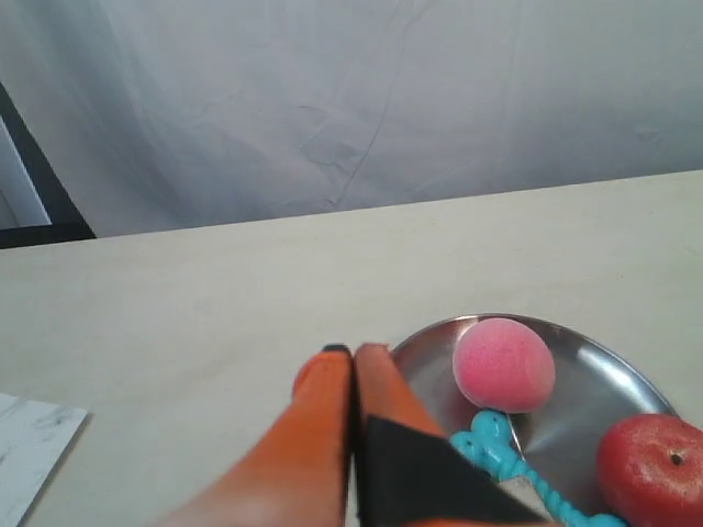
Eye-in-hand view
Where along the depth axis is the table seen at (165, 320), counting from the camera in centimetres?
Roughly 56.1 cm.

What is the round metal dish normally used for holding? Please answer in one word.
Food

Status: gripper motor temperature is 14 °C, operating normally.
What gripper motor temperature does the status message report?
14 °C

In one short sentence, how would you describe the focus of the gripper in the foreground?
The gripper in the foreground appears blurred and out of focus.

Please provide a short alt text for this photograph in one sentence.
An orange and black gripper reaches over a pale table toward a metal dish holding a pink ball-like object, a red fruit-like object and a turquoise twisted item.

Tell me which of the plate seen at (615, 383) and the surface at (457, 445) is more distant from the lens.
The plate seen at (615, 383).

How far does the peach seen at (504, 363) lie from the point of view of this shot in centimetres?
Roughly 42.7 cm.

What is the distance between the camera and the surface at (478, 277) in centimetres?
Roughly 60.9 cm.

